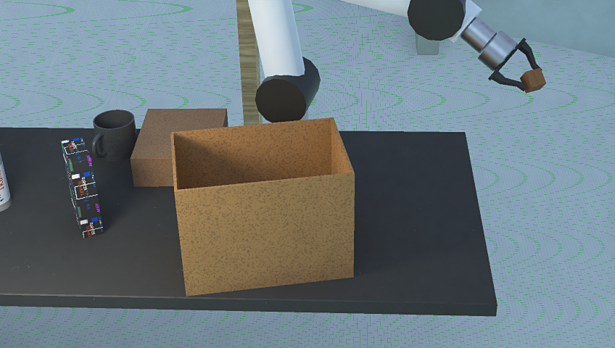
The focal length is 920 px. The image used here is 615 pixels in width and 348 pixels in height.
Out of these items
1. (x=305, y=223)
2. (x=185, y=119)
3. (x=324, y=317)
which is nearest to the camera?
(x=305, y=223)

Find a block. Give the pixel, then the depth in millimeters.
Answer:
(533, 80), 1726 millimeters

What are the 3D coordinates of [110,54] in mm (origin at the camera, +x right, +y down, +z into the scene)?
(-890, -543, 4154)

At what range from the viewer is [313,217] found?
1569mm

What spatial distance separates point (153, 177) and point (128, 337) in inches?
31.99

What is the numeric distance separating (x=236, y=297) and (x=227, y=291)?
0.081 ft

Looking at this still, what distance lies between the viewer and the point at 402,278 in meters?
1.65

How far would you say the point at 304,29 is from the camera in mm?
4349

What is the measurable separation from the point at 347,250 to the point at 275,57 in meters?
0.43

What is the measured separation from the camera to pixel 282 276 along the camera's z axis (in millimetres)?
1627

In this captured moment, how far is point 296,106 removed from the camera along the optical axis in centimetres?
184.1

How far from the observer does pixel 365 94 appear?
3.77 meters

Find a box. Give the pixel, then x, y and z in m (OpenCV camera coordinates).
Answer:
[82, 186], at (-0.419, 0.024, 1.711)

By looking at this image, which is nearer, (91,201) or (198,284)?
(198,284)

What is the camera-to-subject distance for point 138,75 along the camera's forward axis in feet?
13.01

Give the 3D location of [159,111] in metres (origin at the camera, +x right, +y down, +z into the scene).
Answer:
(-0.330, -0.140, 2.053)

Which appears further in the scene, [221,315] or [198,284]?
[221,315]

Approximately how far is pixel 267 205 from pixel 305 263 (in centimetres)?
14.5

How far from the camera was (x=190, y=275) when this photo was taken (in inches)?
62.74
